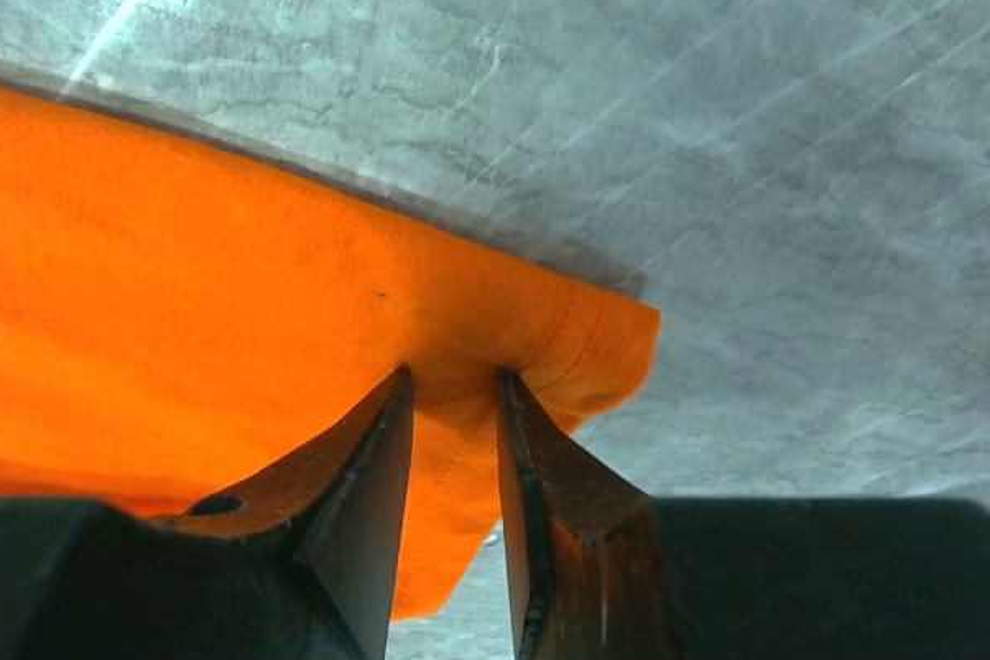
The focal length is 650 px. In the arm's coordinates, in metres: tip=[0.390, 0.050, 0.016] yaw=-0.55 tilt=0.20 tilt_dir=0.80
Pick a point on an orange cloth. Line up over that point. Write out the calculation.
Orange cloth: pixel (165, 308)
Spot straight below the gripper: (453, 386)
Gap right in the image ~ -0.058 m
Gap up in the image ~ 0.026 m
Image right, in the arm's axes = (cos(yaw), sin(yaw)) = (cos(-0.55), sin(-0.55)) = (0.853, -0.523)
Image up, in the arm's axes = (-sin(yaw), cos(yaw)) = (0.523, 0.853)
Move = gap right * image right + gap up * image up = -0.058 * (0.853, -0.523) + 0.026 * (0.523, 0.853) = (-0.036, 0.053) m
New position = tip + move = (0.390, 0.050) + (-0.036, 0.053) = (0.354, 0.103) m
Length of the move = sqrt((-0.036)**2 + 0.053**2) = 0.064 m
Lined up before the move (within 0.02 m)? 0.064 >= 0.02, so no
